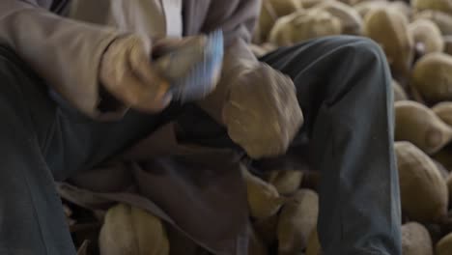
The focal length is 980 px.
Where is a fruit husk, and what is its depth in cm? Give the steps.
Position in the image: (420, 184)
Endpoints: (405, 142), (434, 221)
Size in the image = √((434 − 405)² + (221 − 142)²) = 84 px
True size ≈ 14.5 cm
Distance = focal length × true size / size in the image = 980 × 14.5 / 84 = 169.2 cm
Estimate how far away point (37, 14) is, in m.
1.415
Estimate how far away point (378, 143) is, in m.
1.439
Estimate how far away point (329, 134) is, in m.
1.471
